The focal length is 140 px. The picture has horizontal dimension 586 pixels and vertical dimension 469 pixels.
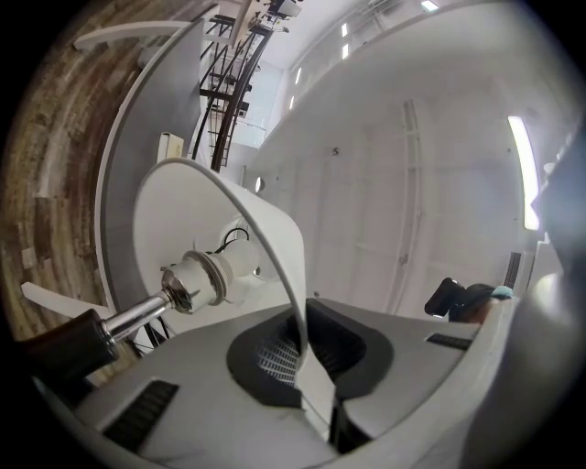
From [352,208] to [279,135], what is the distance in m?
3.57

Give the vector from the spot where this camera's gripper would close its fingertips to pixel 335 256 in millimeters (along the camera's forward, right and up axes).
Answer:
(2858, 846, -475)

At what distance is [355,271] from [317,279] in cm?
116.7

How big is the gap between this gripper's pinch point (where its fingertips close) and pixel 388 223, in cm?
244.1

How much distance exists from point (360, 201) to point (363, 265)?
1218mm

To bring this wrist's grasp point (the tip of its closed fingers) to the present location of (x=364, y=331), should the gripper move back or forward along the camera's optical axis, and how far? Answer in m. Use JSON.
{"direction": "back", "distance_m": 0.054}

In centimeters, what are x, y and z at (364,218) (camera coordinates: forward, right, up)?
(240.9, 126.1, 27.2)

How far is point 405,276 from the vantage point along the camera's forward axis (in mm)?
1740

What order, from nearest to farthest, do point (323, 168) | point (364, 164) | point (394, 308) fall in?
point (394, 308), point (364, 164), point (323, 168)

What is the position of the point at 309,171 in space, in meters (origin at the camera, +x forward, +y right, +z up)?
(3.501, 0.322, 1.641)

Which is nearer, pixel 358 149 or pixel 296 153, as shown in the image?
pixel 358 149

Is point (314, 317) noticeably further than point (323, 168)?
No

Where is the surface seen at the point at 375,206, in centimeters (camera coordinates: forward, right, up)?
(222.2, 138.9, 46.9)

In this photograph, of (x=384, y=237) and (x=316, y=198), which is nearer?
(x=384, y=237)

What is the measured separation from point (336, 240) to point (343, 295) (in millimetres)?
1204

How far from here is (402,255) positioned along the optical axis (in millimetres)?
1815

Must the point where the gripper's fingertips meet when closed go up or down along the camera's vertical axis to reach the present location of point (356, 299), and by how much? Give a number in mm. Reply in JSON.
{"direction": "down", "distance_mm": 1276}

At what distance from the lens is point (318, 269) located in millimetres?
3386

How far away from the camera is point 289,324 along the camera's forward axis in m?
0.08

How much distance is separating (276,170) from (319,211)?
2.35m

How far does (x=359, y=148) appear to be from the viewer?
2395mm

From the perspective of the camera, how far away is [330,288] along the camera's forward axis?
302.6 cm

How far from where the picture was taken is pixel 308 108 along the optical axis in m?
2.99

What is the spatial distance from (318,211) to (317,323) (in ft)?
11.15

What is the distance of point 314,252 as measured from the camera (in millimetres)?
3510

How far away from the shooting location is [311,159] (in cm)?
333.0

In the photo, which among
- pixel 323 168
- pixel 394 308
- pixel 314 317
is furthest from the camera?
pixel 323 168
